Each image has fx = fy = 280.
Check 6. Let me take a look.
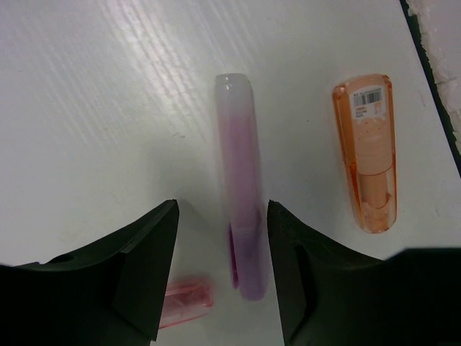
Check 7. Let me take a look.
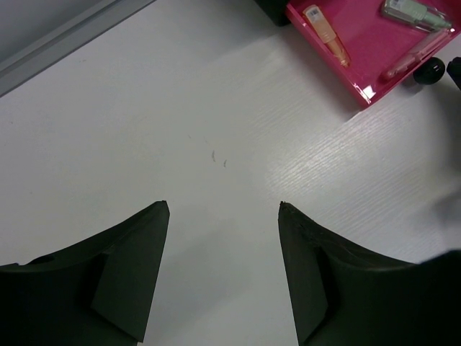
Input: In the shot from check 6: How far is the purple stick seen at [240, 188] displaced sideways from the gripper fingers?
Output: 0.011 metres right
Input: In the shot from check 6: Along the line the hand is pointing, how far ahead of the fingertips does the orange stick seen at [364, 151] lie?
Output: Approximately 0.016 metres
